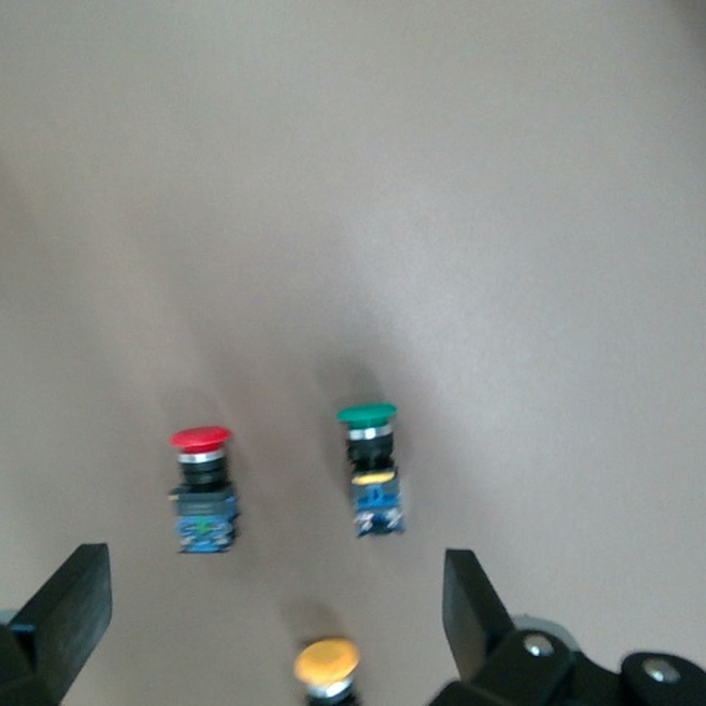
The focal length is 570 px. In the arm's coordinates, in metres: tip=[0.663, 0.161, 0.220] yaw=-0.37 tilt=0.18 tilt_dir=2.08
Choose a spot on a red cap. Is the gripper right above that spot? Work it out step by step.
Red cap: at (200, 440)
Going straight down, the gripper lands at: (343, 450)
Gap right in the picture ≈ -0.090 m
Gap up in the picture ≈ 0.006 m
Picture right, in the arm's axes = (cos(yaw), sin(yaw)) = (cos(-0.37), sin(-0.37)) = (0.932, -0.362)
Picture up, in the arm's axes = (-sin(yaw), cos(yaw)) = (0.362, 0.932)
Move = gap right · picture right + gap up · picture up = -0.090 · (0.932, -0.362) + 0.006 · (0.362, 0.932) = (-0.082, 0.038) m
New position = tip + move = (0.663, 0.161) + (-0.082, 0.038) = (0.581, 0.199) m
Length of the move = √((-0.082)² + 0.038²) = 0.090 m
Lined up (within 0.02 m)? 0.090 ≥ 0.02, so no
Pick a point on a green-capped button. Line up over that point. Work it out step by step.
Green-capped button: at (364, 415)
Going straight down, the gripper lands at: (343, 450)
Gap right in the picture ≈ 0.014 m
Gap up in the picture ≈ 0.023 m
Picture right, in the arm's axes = (cos(yaw), sin(yaw)) = (cos(-0.37), sin(-0.37)) = (0.932, -0.362)
Picture up, in the arm's axes = (-sin(yaw), cos(yaw)) = (0.362, 0.932)
Move = gap right · picture right + gap up · picture up = 0.014 · (0.932, -0.362) + 0.023 · (0.362, 0.932) = (0.021, 0.016) m
New position = tip + move = (0.663, 0.161) + (0.021, 0.016) = (0.684, 0.177) m
Length of the move = √(0.021² + 0.016²) = 0.026 m
Lined up already (within 0.02 m)? 0.026 ≥ 0.02, so no
